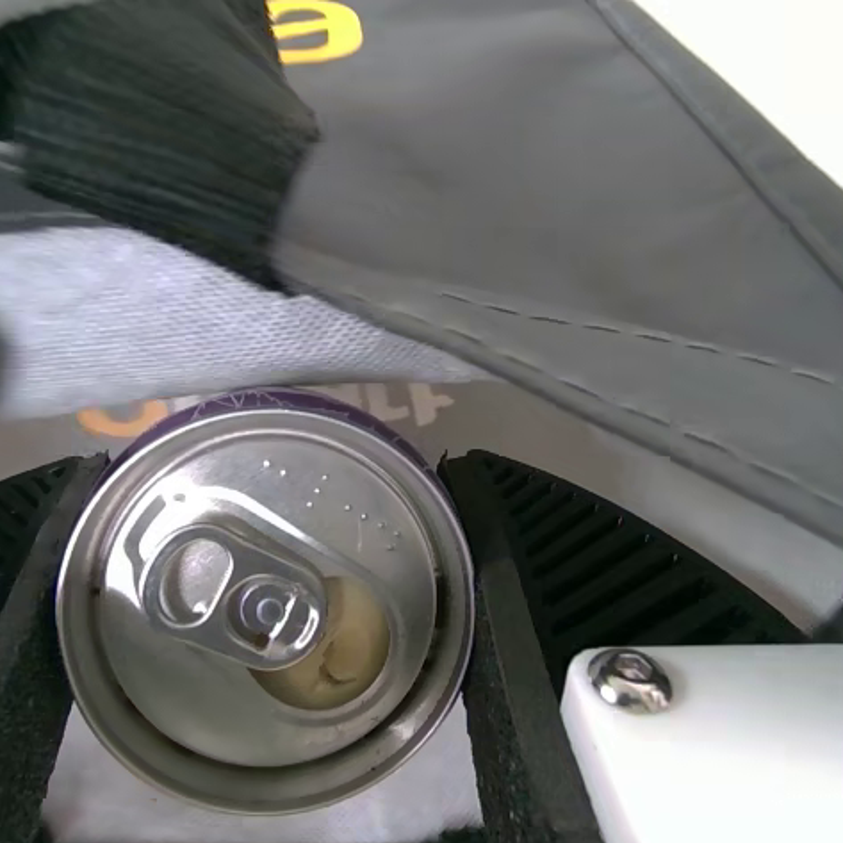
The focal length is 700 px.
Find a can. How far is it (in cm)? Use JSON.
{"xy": [262, 601], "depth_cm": 9.0}
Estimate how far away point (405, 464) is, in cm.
9.6
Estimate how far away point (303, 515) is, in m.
0.094
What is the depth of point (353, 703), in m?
0.094
